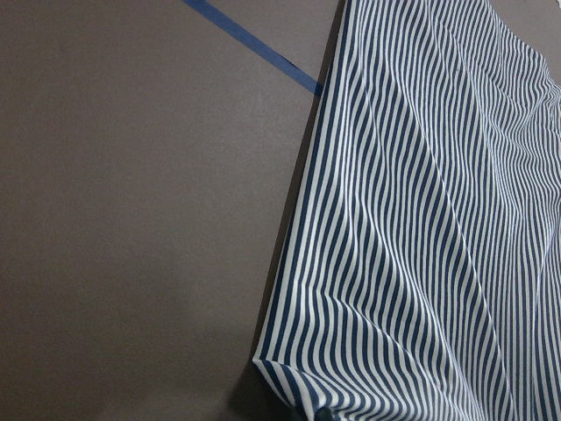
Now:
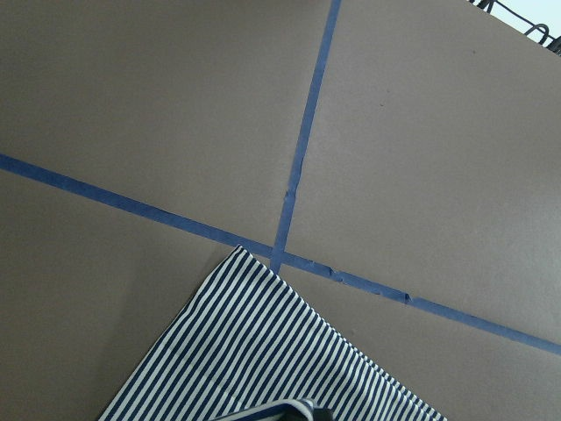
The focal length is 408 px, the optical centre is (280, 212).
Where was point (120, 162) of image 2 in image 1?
out of view
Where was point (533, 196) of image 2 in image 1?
out of view
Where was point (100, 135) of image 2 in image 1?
out of view
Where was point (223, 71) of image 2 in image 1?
out of view
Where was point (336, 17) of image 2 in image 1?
out of view
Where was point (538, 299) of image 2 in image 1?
out of view
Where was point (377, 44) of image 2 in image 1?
out of view
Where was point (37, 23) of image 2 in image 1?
out of view
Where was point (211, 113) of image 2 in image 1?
out of view
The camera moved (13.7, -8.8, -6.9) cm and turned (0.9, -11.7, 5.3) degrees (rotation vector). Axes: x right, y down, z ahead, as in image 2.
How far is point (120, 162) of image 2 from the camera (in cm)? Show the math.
Match in image 1: out of view, so can't triangulate
Depth by eye ≈ 30.9 cm
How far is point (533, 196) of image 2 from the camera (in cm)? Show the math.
Match in image 1: out of view, so can't triangulate
Depth by eye ≈ 46.7 cm
